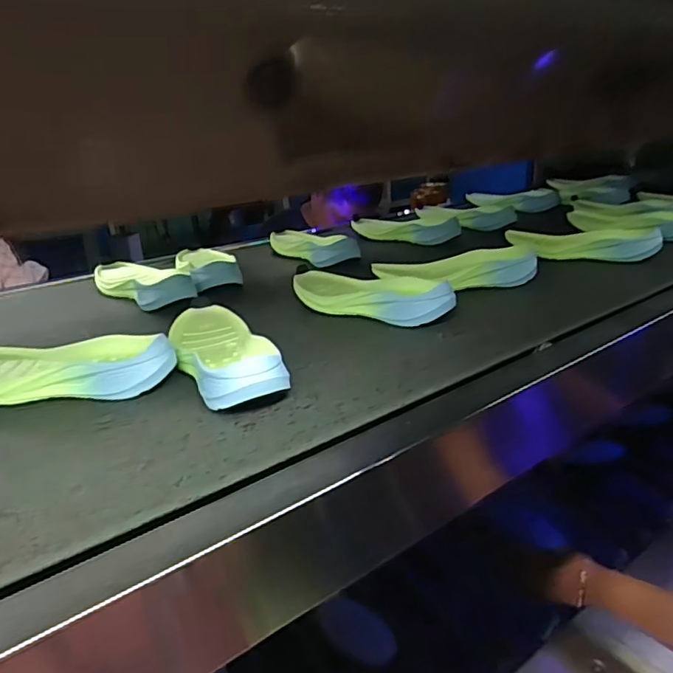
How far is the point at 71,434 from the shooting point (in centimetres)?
49.0

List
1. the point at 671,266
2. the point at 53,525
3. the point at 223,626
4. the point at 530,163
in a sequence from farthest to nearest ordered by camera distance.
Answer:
1. the point at 530,163
2. the point at 671,266
3. the point at 223,626
4. the point at 53,525

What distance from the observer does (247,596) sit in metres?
0.735

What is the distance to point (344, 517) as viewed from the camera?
777 mm

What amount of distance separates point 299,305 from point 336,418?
31.5 centimetres

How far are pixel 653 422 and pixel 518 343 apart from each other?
66.5cm

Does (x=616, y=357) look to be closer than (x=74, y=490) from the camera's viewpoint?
No

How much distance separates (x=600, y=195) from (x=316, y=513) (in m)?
1.078

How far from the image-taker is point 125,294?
84.9cm

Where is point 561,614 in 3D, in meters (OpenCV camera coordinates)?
(0.313, 0.387, 0.774)

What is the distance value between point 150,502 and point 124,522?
0.082 ft

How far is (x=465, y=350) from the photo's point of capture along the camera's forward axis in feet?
2.020

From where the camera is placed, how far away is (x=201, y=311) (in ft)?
2.241

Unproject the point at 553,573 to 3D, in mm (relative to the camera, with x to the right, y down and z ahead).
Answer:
(302, 328, 770)

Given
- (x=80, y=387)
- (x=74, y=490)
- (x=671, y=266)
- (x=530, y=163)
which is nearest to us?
(x=74, y=490)

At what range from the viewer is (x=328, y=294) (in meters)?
0.762

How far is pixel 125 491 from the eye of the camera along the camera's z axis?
0.401m

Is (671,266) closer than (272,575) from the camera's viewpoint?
No

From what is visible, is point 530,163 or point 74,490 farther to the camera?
point 530,163

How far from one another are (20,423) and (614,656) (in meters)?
0.785

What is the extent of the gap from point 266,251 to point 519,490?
2.102ft

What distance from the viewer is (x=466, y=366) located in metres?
0.581

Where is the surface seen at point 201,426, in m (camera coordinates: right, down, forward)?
(-0.119, 0.079, 0.486)
